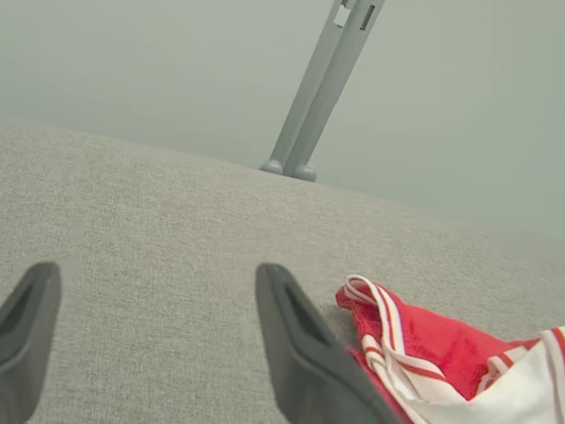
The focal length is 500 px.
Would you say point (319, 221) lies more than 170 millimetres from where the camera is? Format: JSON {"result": true}
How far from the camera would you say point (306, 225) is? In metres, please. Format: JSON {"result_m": 0.405}
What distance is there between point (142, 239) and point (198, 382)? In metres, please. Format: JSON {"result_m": 0.109}
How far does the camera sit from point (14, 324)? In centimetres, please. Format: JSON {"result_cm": 7.9}
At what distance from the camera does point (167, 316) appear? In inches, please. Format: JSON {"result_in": 10.3}
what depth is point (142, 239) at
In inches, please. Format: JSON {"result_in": 12.1}
